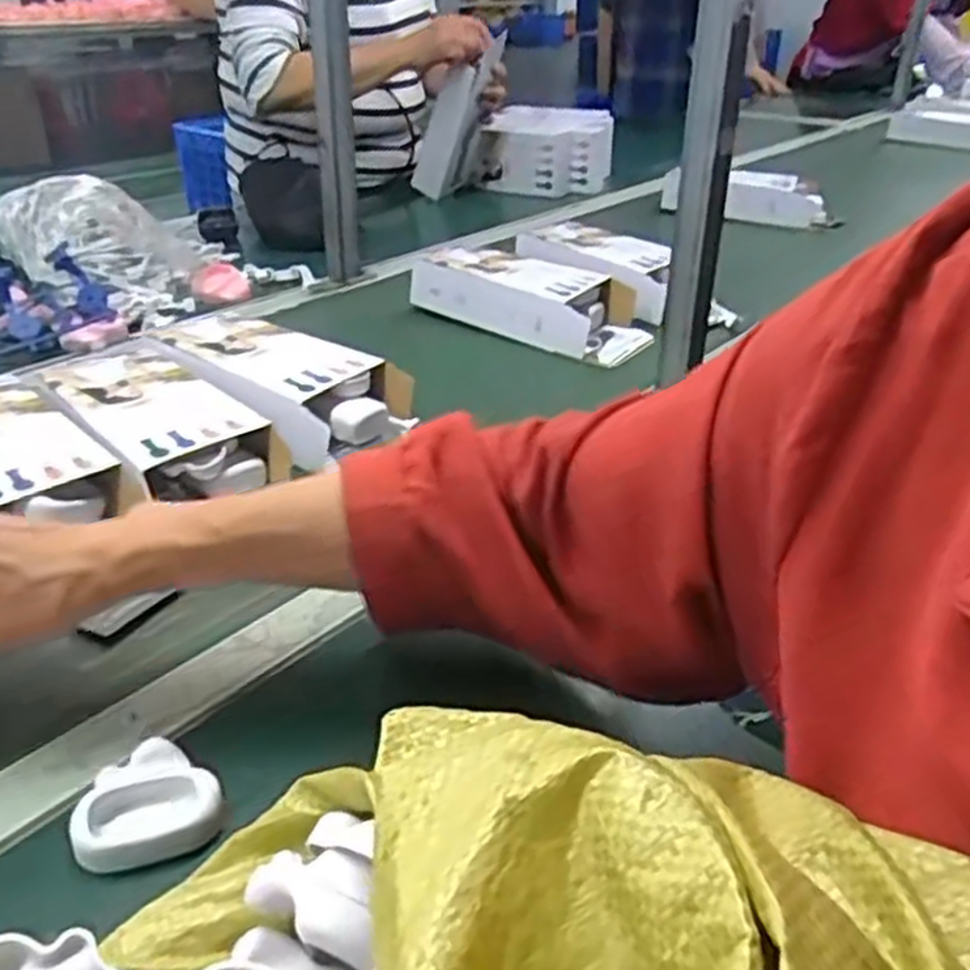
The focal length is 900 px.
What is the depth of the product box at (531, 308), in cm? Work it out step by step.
Edges: (411, 271), (653, 336)
Real size ≈ 26.3 cm
Apparent size = √((653 − 411)² + (336 − 271)²) = 251 px
Depth = focal length × real size / apparent size = 900 × 26.3 / 251 = 94.3 cm
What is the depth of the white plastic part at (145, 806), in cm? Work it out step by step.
Edges: (70, 816), (223, 816)
Real size ≈ 6.9 cm
Apparent size = 223 − 70 = 153 px
Depth = focal length × real size / apparent size = 900 × 6.9 / 153 = 40.6 cm
